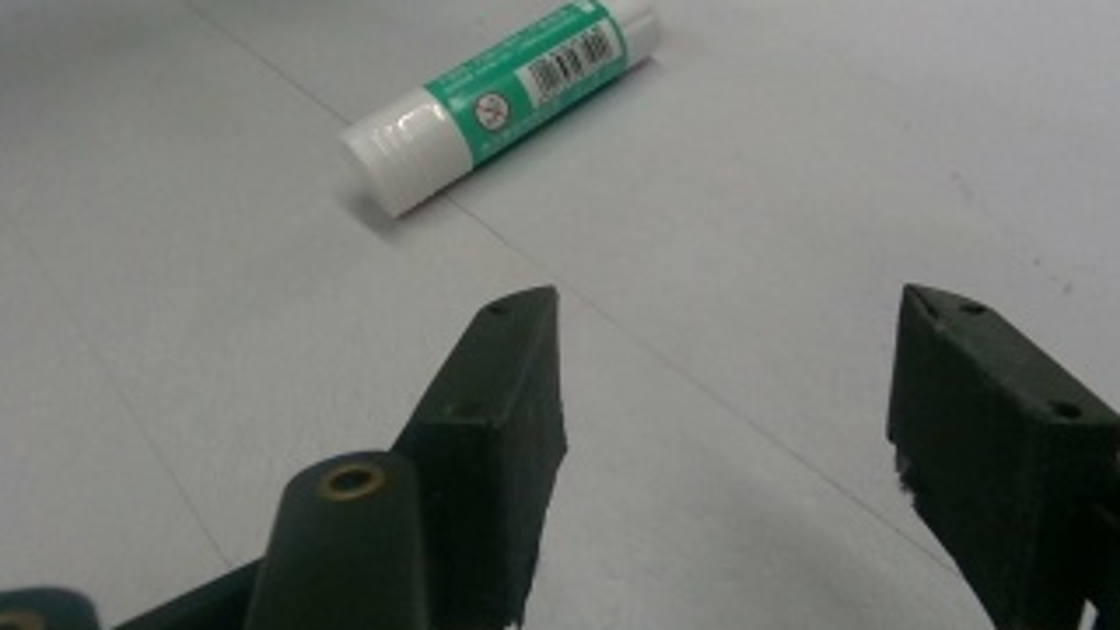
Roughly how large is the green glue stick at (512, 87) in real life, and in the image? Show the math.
True size: about 9.3 cm
Edge pixels: (366, 176), (648, 7)
Size in pixels = sqrt((648 - 366)^2 + (176 - 7)^2) = 329 px
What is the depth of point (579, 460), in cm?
15.6
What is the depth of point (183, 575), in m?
0.15
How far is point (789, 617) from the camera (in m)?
0.13
